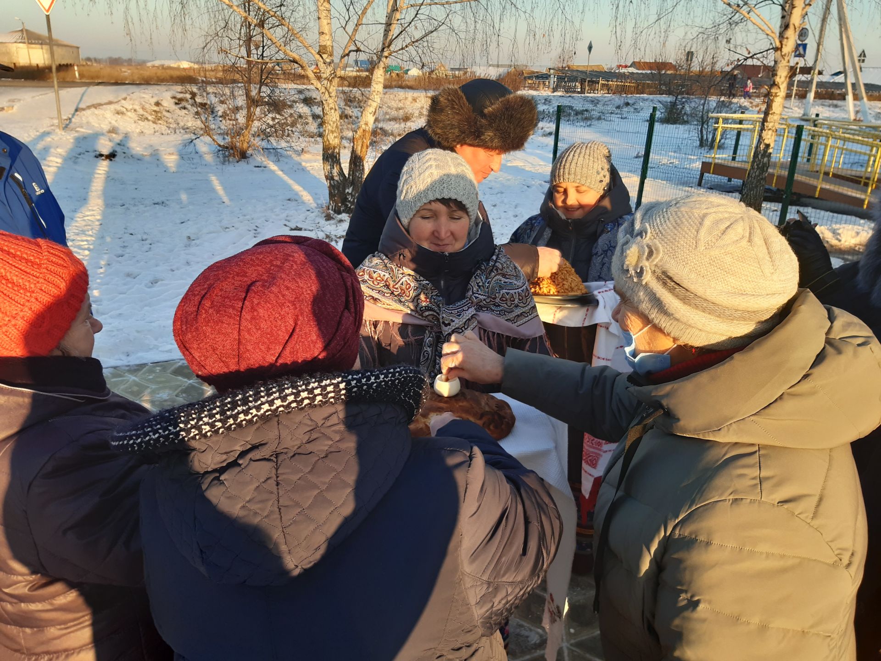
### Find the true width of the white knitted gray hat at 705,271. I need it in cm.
25.5 centimetres

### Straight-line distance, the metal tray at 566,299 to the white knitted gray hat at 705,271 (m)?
0.931 metres

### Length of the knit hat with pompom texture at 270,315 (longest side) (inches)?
9.3 inches

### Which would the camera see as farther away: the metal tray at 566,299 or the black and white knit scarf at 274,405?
The metal tray

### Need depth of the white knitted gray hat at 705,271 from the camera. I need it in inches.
39.3 inches

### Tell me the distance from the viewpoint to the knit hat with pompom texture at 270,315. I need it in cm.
87.8 centimetres

